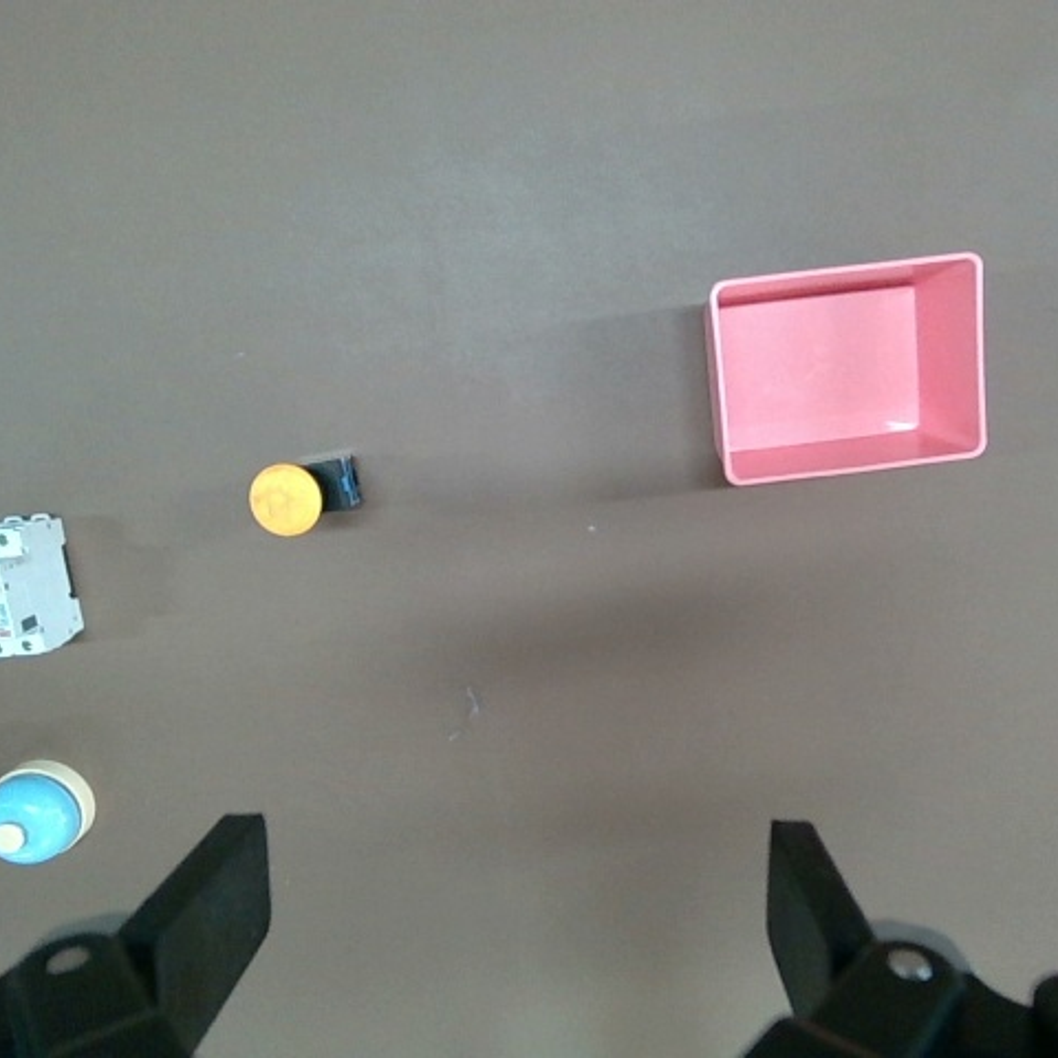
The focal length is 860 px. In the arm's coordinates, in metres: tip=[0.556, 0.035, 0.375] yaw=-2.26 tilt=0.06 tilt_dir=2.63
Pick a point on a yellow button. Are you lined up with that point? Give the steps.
Yellow button: pixel (285, 497)
Going straight down, the gripper lands at: (553, 523)
Offset right in the picture ~ -0.141 m
Offset up in the picture ~ 0.031 m
Picture right, in the arm's axes = (cos(yaw), sin(yaw)) = (cos(-2.26), sin(-2.26)) = (-0.636, -0.772)
Picture up, in the arm's axes = (-sin(yaw), cos(yaw)) = (0.772, -0.636)
Move = offset right * picture right + offset up * picture up = -0.141 * (-0.636, -0.772) + 0.031 * (0.772, -0.636) = (0.114, 0.089) m
New position = tip + move = (0.556, 0.035) + (0.114, 0.089) = (0.670, 0.124) m
Distance to move = sqrt(0.114**2 + 0.089**2) = 0.145 m
Lined up (within 0.02 m)? 0.145 >= 0.02, so no
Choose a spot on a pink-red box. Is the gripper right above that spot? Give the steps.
Pink-red box: pixel (845, 369)
Going straight down, the gripper lands at: (553, 523)
Offset right in the picture ~ 0.181 m
Offset up in the picture ~ 0.093 m
Picture right, in the arm's axes = (cos(yaw), sin(yaw)) = (cos(-2.26), sin(-2.26)) = (-0.636, -0.772)
Picture up, in the arm's axes = (-sin(yaw), cos(yaw)) = (0.772, -0.636)
Move = offset right * picture right + offset up * picture up = 0.181 * (-0.636, -0.772) + 0.093 * (0.772, -0.636) = (-0.043, -0.199) m
New position = tip + move = (0.556, 0.035) + (-0.043, -0.199) = (0.513, -0.164) m
Distance to move = sqrt((-0.043)**2 + (-0.199)**2) = 0.204 m
Lined up (within 0.02 m)? 0.204 >= 0.02, so no
